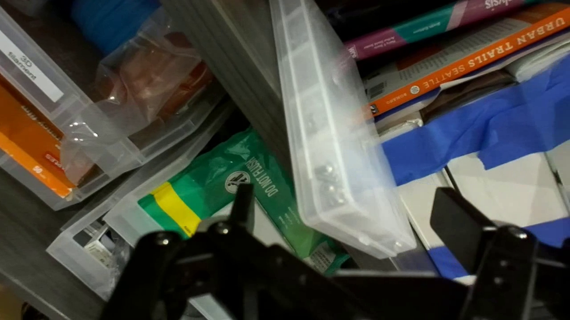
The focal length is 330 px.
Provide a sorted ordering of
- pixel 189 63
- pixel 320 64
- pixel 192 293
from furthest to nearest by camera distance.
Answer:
pixel 189 63, pixel 320 64, pixel 192 293

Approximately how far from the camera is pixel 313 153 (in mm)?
153

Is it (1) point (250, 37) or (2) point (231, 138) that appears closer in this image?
(1) point (250, 37)

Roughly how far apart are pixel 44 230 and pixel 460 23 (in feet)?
1.70

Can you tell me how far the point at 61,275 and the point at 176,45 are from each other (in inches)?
12.39

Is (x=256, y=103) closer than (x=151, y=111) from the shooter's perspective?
Yes

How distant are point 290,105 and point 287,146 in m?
0.03

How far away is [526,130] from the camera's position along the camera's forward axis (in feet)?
0.86

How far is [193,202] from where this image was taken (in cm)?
36.2

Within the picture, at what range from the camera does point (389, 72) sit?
361 mm

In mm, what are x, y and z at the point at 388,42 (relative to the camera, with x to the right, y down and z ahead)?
(102, -117, 326)

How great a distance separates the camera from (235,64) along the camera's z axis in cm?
17.6

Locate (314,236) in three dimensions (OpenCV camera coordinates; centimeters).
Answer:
(3.7, 9.8, 41.8)

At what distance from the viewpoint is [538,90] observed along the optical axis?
0.25m

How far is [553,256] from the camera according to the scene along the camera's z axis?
112 millimetres

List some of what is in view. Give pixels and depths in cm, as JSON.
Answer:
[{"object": "dark grey shelf", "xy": [229, 66], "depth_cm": 17.7}, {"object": "blue-taped white box", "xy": [503, 184], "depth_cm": 29.2}]

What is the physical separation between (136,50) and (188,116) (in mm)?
78

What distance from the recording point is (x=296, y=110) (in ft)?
0.55
